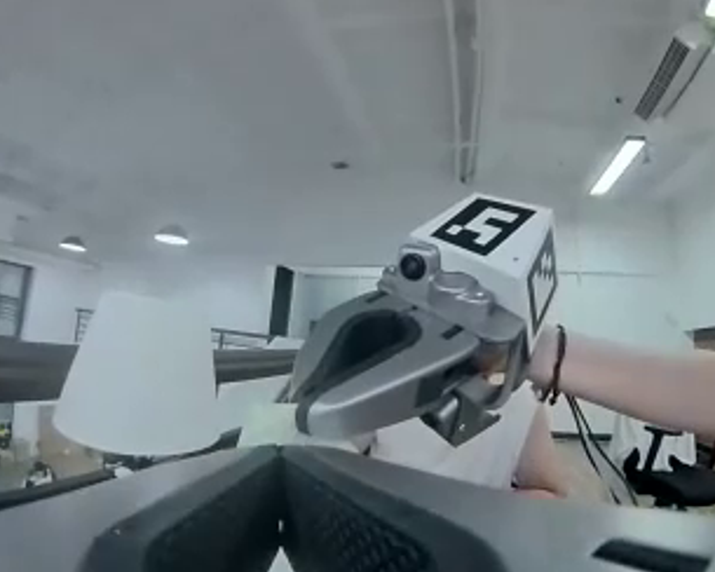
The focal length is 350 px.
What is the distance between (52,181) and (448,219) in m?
6.471

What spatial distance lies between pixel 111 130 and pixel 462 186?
4622mm

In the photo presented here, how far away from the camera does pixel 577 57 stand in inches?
100.27

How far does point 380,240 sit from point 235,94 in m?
2.730

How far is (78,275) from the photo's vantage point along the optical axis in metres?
5.376

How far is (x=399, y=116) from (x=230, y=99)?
176.4 centimetres

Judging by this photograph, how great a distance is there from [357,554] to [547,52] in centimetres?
356.9

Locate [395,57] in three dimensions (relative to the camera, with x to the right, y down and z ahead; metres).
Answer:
(0.391, -1.965, 2.777)

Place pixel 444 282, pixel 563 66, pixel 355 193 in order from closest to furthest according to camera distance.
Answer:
pixel 444 282 < pixel 563 66 < pixel 355 193

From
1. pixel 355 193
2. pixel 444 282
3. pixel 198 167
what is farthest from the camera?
pixel 355 193

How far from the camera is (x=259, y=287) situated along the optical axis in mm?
5780

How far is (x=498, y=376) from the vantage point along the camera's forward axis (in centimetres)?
21.9

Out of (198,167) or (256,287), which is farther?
(256,287)

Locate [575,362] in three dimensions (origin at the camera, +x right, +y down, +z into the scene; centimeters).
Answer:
(17.4, 6.0, 26.8)

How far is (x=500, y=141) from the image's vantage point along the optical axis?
12.615 ft

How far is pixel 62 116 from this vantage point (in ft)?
9.689

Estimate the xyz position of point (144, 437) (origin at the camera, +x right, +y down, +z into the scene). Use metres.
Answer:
(-0.217, 0.164, 0.311)

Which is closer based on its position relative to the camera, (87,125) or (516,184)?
(87,125)

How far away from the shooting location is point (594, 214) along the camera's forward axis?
14.587 ft

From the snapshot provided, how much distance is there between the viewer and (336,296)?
5.982 m

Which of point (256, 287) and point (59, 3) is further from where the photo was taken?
point (256, 287)

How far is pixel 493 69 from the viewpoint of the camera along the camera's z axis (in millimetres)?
2759

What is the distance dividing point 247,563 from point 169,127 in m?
4.425
